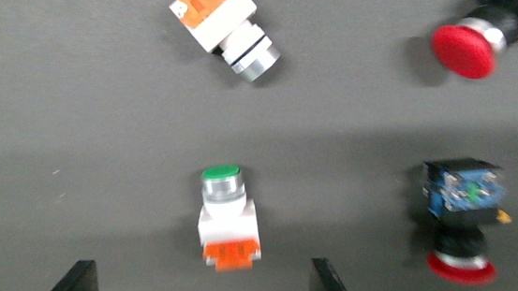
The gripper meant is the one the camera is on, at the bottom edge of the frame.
Q1. What's the move from fingertips to the green button seen at 226,170, per gripper axis? Round it.
A1. Right: 1 cm, up: 4 cm, forward: 8 cm.

